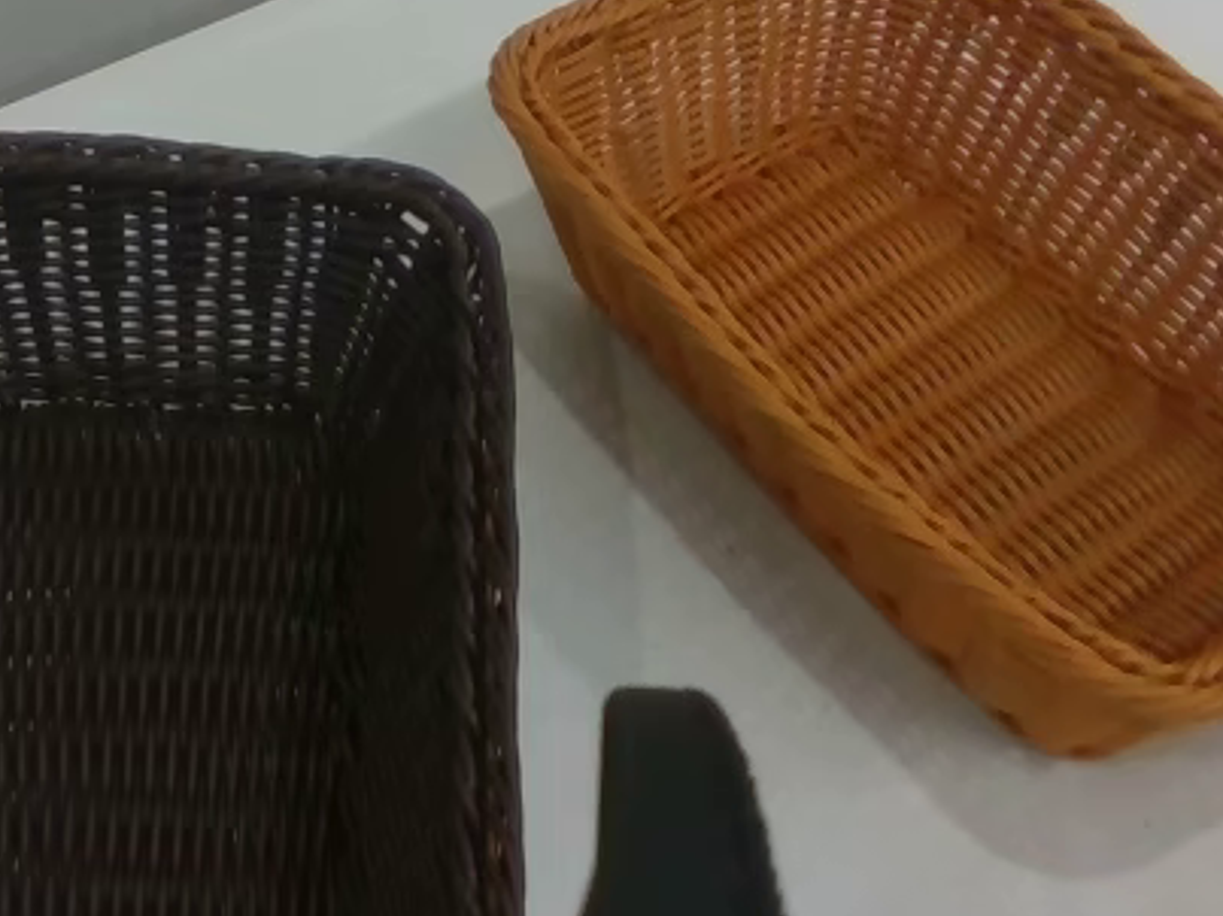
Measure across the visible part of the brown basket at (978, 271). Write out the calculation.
Physical span ≈ 19.1 cm
Opposite edges: (774, 490), (1206, 91)
Span in pixels = √((1206 - 774)² + (490 - 91)²) = 588 px
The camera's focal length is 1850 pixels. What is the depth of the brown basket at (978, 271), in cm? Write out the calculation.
Depth = focal length × physical span / span in pixels = 1850 × 19.1 / 588 = 60.1 cm
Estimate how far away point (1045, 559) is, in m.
0.586
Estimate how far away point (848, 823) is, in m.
0.539
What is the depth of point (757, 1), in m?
0.666
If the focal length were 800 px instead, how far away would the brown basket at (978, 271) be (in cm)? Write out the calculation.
Depth = focal length × physical span / span in pixels = 800 × 19.1 / 588 = 26.0 cm
